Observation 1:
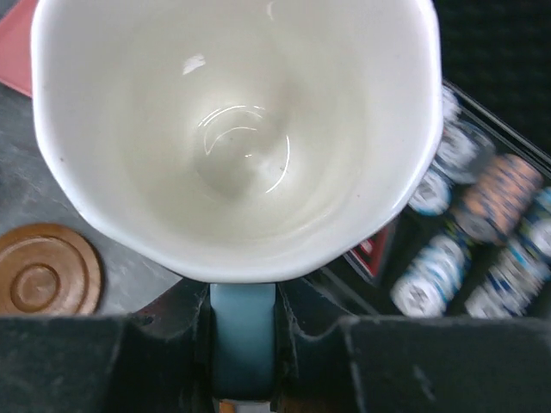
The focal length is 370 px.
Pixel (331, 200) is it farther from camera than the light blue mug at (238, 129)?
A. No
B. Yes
A
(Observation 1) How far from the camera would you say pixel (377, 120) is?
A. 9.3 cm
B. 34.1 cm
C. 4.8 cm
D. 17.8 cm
A
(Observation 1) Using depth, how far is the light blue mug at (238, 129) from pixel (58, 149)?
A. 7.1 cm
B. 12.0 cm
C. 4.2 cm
A
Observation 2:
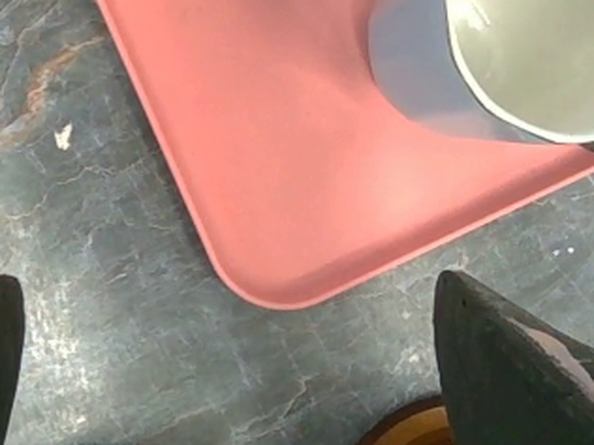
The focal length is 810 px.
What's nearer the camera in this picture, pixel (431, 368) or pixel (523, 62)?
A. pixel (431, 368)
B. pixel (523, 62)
B
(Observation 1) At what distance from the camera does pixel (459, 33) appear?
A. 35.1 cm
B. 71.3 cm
A
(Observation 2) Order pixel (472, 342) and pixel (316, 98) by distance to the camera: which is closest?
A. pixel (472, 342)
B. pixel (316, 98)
A
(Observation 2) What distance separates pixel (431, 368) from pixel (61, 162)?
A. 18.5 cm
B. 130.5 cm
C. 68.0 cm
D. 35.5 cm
A
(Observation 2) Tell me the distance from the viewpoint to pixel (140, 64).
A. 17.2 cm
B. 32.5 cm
B
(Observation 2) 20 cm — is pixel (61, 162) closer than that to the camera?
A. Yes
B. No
B
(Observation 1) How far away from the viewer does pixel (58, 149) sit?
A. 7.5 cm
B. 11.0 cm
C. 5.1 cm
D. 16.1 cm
A
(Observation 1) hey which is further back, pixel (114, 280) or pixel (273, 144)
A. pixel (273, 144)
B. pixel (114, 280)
B
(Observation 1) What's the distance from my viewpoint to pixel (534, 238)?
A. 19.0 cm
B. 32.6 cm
B
